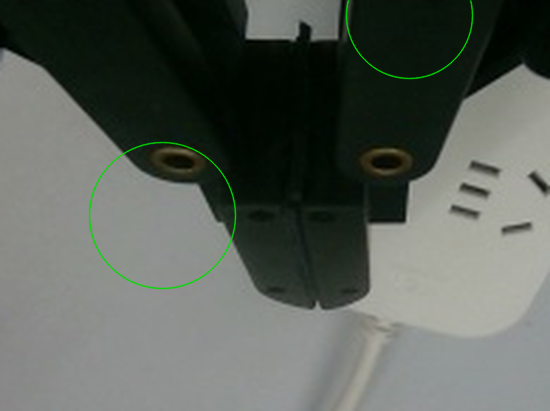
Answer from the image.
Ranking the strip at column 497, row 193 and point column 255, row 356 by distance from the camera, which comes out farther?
point column 255, row 356
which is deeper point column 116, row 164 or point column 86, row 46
point column 116, row 164
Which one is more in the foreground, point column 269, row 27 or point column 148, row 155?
point column 148, row 155
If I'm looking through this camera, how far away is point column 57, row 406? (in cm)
25.9
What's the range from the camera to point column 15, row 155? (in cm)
19.9
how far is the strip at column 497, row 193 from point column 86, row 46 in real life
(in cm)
11.3
